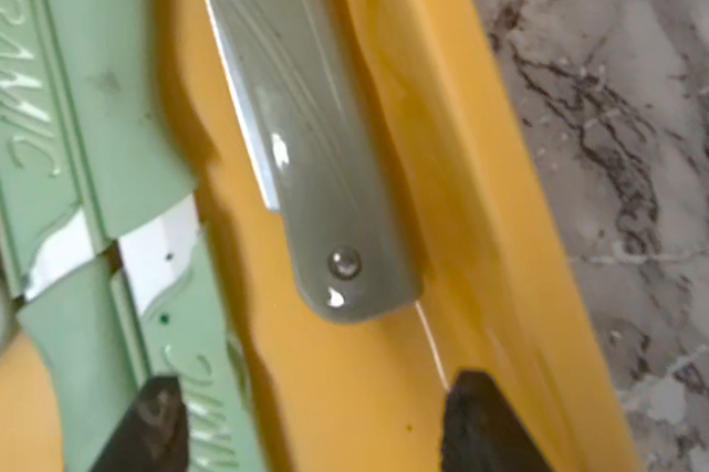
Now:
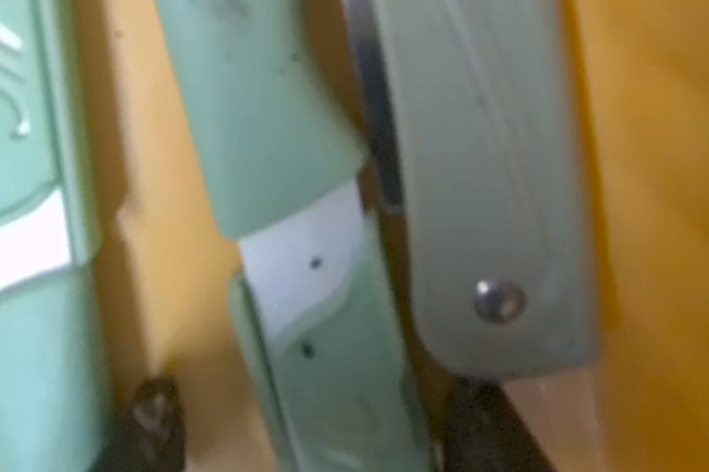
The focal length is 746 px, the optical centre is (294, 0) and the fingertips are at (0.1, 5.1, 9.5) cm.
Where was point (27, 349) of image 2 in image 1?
[72, 315]
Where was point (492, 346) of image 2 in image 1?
[346, 297]
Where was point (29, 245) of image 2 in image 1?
[69, 247]
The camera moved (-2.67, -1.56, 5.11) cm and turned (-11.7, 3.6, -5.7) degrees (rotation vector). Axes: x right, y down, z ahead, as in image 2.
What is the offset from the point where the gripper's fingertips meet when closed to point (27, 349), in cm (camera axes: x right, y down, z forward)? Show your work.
Same point in image 1: (72, 315)
Lens distortion: small
Without the rotation = (72, 315) rotated by (11.7, -3.6, 5.7) degrees = (13, 128)
Disparity in y = 128 - 349 = -221 px
Pixels from centre = 128 - 0 = 128 px
Depth = (focal length * move down - pixels from centre * move ahead) / disparity = (746 * (-1.56) - 128 * 5.11) / (-221) = (-1163.76 - 654.08) / (-221) = -1817.84 / (-221) = 8.2 cm
Right of the camera ~ -3.0 cm
Down from the camera ~ 3.6 cm
From the fingertips = (right, down, depth) - fingertips = (-3.0, 3.6, 8.2) - (0.1, 5.1, 9.5) = (-3.1, -1.5, -1.3) cm
If I closed now, would that point be between the fingertips? no
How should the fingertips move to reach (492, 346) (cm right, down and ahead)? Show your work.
Same point in image 1: (346, 297)
Lens distortion: small
Without the rotation = (346, 297) rotated by (11.7, -3.6, 5.7) degrees = (277, 133)
Disparity in x = 277 - 492 = -215 px
Pixels from centre = 277 - 294 = -17 px
Depth = (focal length * move right - pixels from centre * move ahead) / disparity = (746 * (-2.67) - (-17) * 5.11) / (-215) = (-1991.82 - (-86.87)) / (-215) = -1904.95 / (-215) = 8.9 cm
Right of the camera ~ 2.3 cm
Down from the camera ~ 3.8 cm
From the fingertips = (right, down, depth) - fingertips = (2.3, 3.8, 8.9) - (0.1, 5.1, 9.5) = (2.2, -1.3, -0.6) cm
If I closed now, would that point be between the fingertips? maybe
